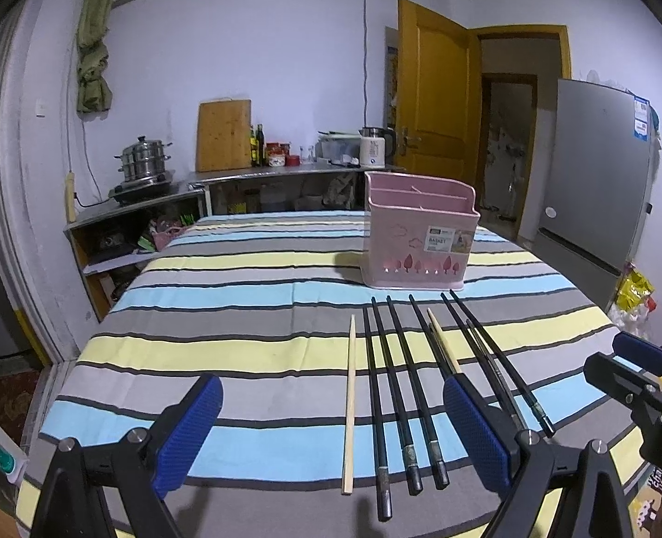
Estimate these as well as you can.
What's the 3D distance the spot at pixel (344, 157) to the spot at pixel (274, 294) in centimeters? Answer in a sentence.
I get 149.4 cm.

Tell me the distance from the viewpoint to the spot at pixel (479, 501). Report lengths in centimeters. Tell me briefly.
12.3 cm.

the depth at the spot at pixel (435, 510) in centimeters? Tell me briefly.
12.3 cm, roughly.

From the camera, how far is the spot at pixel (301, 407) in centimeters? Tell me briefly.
Somewhere near 20.3 cm.

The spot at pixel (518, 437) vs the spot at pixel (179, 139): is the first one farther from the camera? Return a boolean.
False

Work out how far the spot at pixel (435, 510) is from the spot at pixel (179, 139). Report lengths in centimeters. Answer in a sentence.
It comes to 184.2 cm.

